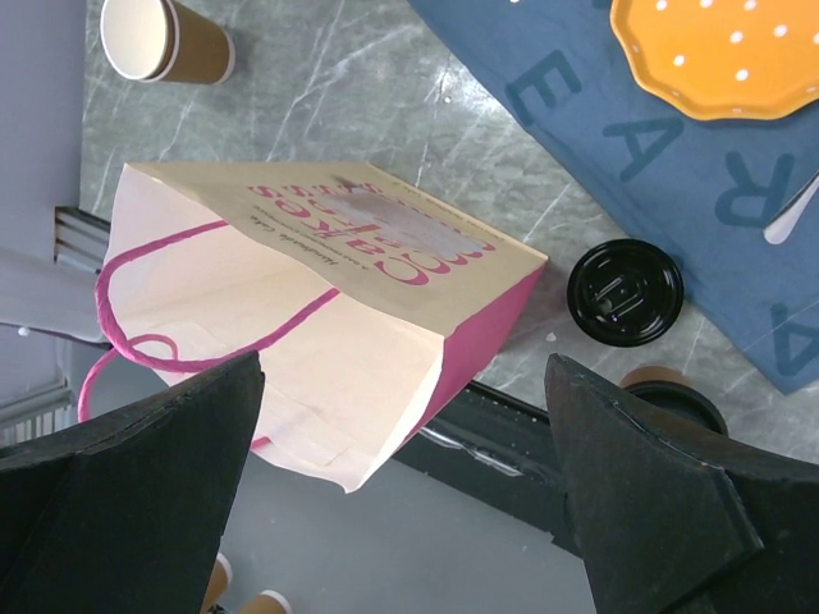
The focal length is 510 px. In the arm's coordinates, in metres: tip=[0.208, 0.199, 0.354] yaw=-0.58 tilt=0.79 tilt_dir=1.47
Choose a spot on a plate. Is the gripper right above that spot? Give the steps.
Plate: at (718, 58)
Where the gripper would land: (575, 258)
Error right in the picture ≈ 0.098 m
Error up in the picture ≈ 0.156 m
Picture right, in the arm's axes = (cos(yaw), sin(yaw)) = (cos(-0.58), sin(-0.58)) = (0.836, -0.548)
Picture up, in the arm's axes = (-sin(yaw), cos(yaw)) = (0.548, 0.836)
Move = error right × picture right + error up × picture up = 0.098 × (0.836, -0.548) + 0.156 × (0.548, 0.836) = (0.167, 0.077) m
Target = tip + move = (0.208, 0.199) + (0.167, 0.077) = (0.375, 0.276) m
Distance to move = √(0.167² + 0.077²) = 0.184 m
Lined up (within 0.02 m)? 0.184 ≥ 0.02, so no
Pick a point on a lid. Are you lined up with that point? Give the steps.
Lid: at (627, 293)
Where the gripper would land: (575, 258)
Error right in the picture ≈ 0.047 m
Error up in the picture ≈ -0.026 m
Picture right, in the arm's axes = (cos(yaw), sin(yaw)) = (cos(-0.58), sin(-0.58)) = (0.836, -0.548)
Picture up, in the arm's axes = (-sin(yaw), cos(yaw)) = (0.548, 0.836)
Move = error right × picture right + error up × picture up = 0.047 × (0.836, -0.548) + (-0.026) × (0.548, 0.836) = (0.025, -0.047) m
Target = tip + move = (0.208, 0.199) + (0.025, -0.047) = (0.233, 0.152) m
Distance to move = √(0.025² + (-0.047)²) = 0.053 m
Lined up (within 0.02 m)? 0.053 ≥ 0.02, so no
